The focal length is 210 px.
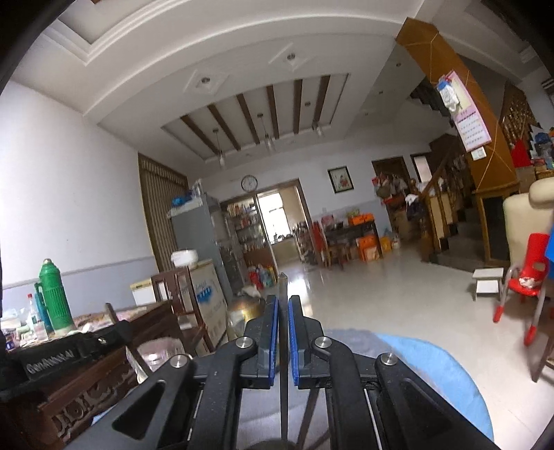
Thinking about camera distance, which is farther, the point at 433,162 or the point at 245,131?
the point at 433,162

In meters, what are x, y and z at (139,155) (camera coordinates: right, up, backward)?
(-1.965, 1.233, -2.310)

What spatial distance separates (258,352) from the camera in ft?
0.252

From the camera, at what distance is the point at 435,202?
93.19 inches

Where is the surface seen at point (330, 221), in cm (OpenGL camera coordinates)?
(106.8, 49.0, -441.7)

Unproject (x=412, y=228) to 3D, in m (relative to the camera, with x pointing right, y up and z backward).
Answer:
(2.808, 0.330, -3.899)

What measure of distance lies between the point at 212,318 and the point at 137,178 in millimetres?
2010

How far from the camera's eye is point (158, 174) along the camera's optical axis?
275.7 cm

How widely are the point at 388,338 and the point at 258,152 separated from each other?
432.3cm

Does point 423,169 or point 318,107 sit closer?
point 318,107

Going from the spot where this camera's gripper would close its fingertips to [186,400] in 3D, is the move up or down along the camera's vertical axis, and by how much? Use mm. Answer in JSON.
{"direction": "down", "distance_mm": 19}

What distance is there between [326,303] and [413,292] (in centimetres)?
105.6

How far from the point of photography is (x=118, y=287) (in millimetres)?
1544

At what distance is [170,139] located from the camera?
2.484 meters

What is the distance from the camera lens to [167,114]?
1.907 meters

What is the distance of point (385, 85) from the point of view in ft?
8.306

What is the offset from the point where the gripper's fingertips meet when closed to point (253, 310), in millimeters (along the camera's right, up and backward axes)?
(-68, -126, -373)

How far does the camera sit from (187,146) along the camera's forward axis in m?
2.978

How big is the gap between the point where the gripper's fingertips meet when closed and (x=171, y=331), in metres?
0.927

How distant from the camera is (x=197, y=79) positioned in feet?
5.066

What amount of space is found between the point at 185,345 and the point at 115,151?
2355mm

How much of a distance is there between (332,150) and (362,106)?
53.22 inches

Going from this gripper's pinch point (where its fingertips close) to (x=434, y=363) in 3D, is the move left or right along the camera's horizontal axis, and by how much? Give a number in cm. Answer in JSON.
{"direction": "right", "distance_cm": 31.0}

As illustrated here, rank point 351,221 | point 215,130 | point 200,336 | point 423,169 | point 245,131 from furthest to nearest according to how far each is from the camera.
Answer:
point 423,169 → point 351,221 → point 245,131 → point 215,130 → point 200,336

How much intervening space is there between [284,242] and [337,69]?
3854mm

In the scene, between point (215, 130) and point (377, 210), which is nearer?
point (215, 130)

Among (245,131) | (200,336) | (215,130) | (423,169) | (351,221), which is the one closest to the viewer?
(200,336)
